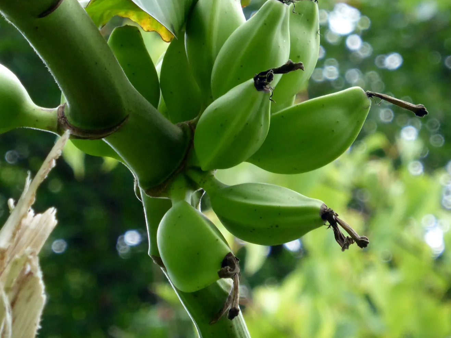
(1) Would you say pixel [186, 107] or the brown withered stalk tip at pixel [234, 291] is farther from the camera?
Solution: pixel [186, 107]
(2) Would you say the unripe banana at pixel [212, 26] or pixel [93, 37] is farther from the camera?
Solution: unripe banana at pixel [212, 26]
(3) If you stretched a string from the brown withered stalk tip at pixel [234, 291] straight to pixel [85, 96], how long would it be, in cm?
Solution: 14.6
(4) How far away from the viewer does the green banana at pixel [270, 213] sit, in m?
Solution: 0.539
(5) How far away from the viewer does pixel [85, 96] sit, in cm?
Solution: 48.6
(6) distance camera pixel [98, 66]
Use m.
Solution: 0.477
